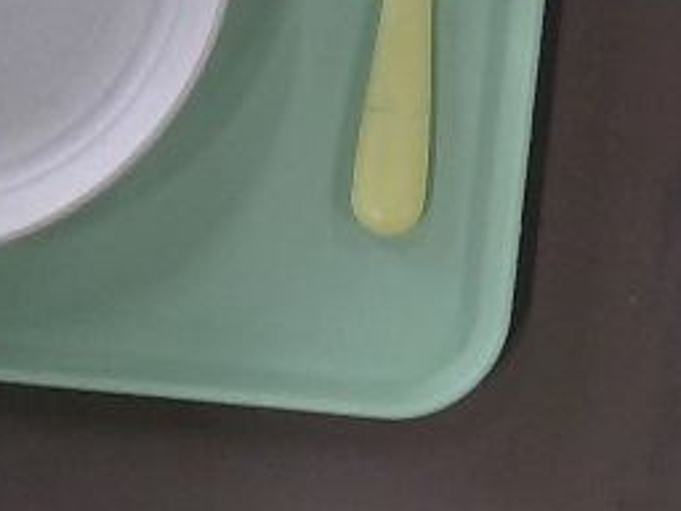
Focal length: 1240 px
How far away from the viewer does pixel (602, 488) sit (centimeters)?
=> 37.3 centimeters.
Judging from the image, how far is pixel (485, 469) from pixel (344, 272) (centimeters)?
=> 7.4 centimeters.
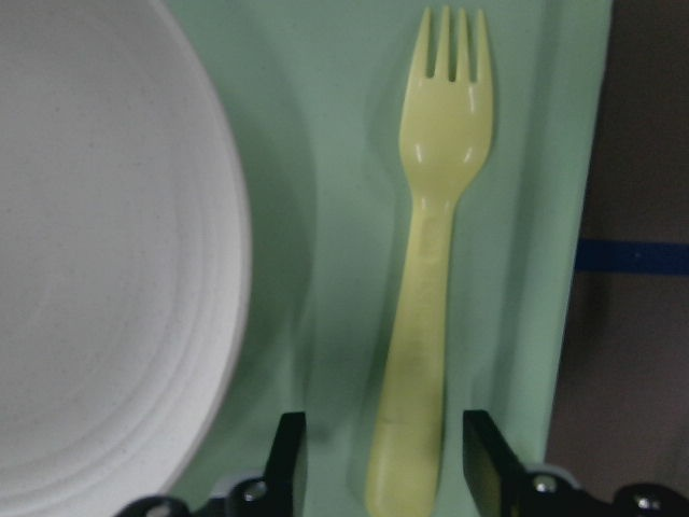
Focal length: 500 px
How far away from the viewer does pixel (596, 389) sit (centimeters)?
=> 15.9 centimeters.
Judging from the image, how far is pixel (89, 344) from pixel (656, 281) (centimeters)?
=> 18.0 centimeters.
